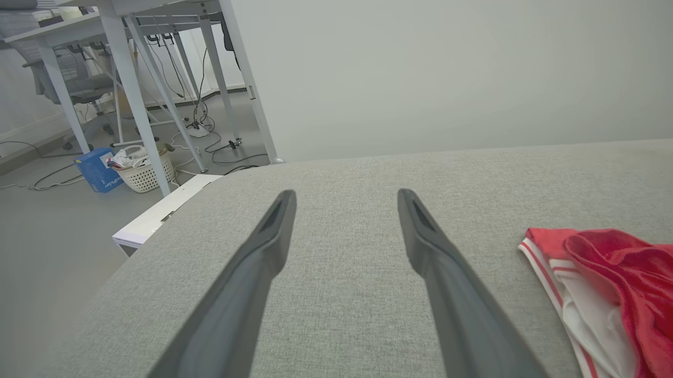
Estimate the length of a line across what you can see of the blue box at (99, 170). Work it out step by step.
True size ≈ 22.5 cm
Opposite edges: (91, 151), (109, 190)
Size in pixels = √((109 - 91)² + (190 - 151)²) = 43 px
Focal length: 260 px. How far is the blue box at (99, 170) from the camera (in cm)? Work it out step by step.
Distance from the camera = focal length · true size / size in pixels = 260 · 22.5 / 43 = 136.0 cm
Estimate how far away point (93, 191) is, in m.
1.486
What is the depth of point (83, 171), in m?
1.327
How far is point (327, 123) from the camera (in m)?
0.671
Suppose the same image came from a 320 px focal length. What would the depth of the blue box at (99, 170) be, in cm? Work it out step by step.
Distance from the camera = focal length · true size / size in pixels = 320 · 22.5 / 43 = 167.4 cm
